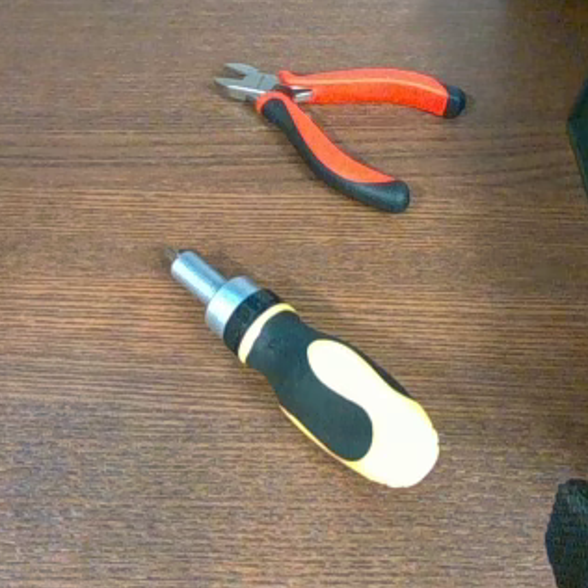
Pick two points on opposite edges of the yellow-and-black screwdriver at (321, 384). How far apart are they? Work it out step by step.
Actual span ≈ 11.2 cm
Edge pixels: (172, 268), (431, 469)
Span in pixels = √((431 − 172)² + (469 − 268)²) = 328 px
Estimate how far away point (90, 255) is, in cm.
23.9
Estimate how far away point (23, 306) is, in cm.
22.8
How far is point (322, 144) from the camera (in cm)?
24.7
